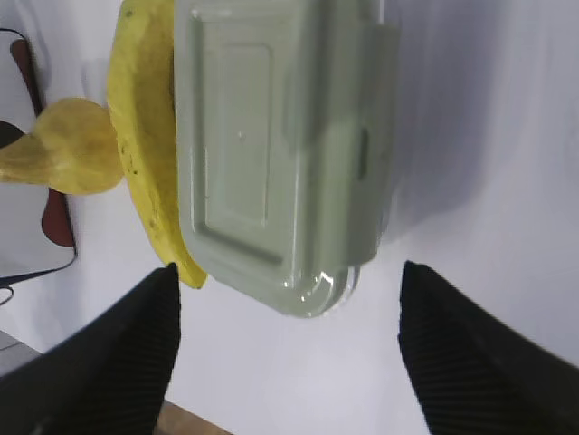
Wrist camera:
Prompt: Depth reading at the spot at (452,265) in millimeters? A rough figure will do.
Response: roughly 196 millimetres

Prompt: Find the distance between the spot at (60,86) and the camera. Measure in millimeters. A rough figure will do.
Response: roughly 414 millimetres

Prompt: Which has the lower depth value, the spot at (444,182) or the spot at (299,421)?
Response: the spot at (444,182)

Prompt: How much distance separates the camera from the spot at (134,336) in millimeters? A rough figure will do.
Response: roughly 90 millimetres

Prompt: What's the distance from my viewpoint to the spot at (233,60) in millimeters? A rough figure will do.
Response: roughly 177 millimetres

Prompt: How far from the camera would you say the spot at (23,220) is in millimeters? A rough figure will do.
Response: roughly 424 millimetres

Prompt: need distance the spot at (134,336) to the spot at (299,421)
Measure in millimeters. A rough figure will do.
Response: roughly 224 millimetres

